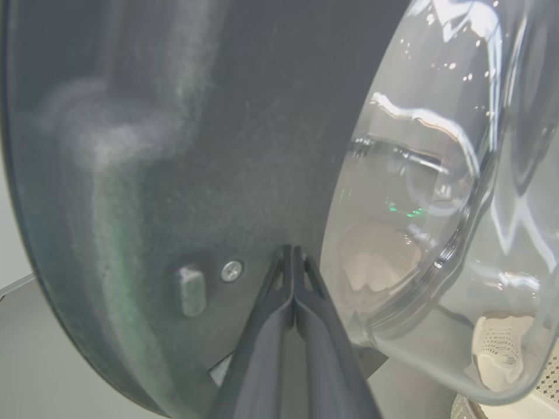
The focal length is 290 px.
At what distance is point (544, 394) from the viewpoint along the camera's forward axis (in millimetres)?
435

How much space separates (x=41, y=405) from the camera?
0.477 metres

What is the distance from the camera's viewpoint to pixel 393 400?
462 mm

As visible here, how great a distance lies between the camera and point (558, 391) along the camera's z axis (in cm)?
42.1

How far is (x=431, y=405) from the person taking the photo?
45.0cm
